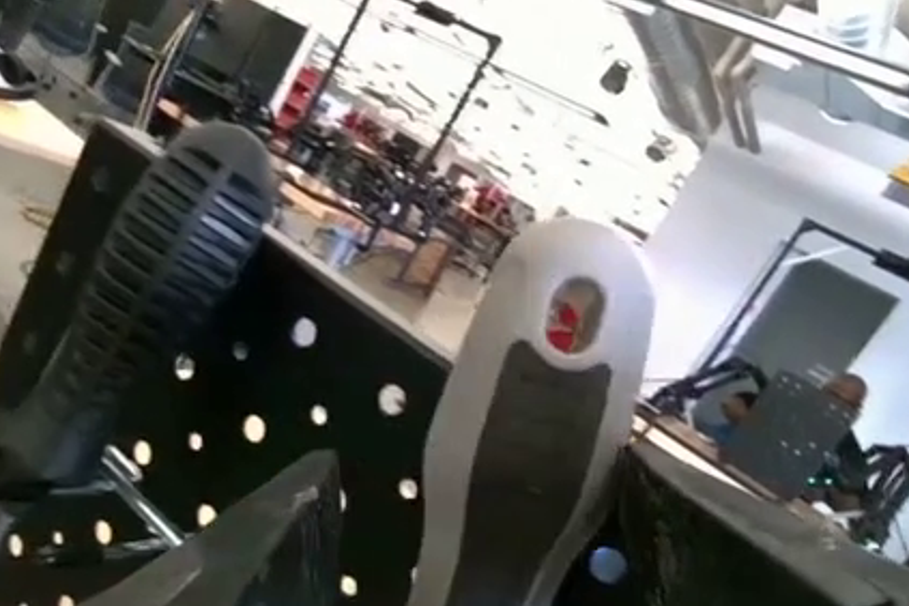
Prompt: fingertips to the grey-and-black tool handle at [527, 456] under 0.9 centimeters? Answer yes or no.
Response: No

